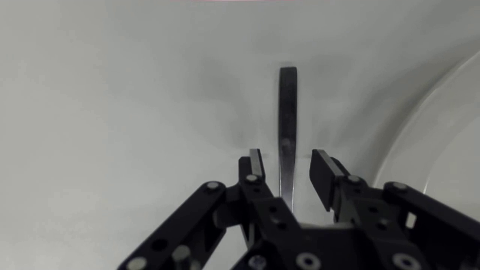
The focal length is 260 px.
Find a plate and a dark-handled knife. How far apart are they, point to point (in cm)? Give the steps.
Plate: pixel (450, 128), depth ≈ 16.5 cm
Dark-handled knife: pixel (287, 105), depth ≈ 16.2 cm
Offset across the image ≈ 10.6 cm
Depth offset = 16.5 - 16.2 = 0.3 cm
Distance = √(offset across the image² + depth offset²) = √(10.6² + 0.3²) = 10.6 cm
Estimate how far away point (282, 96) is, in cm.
16.0
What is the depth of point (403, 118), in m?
0.165
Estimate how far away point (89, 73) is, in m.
0.157
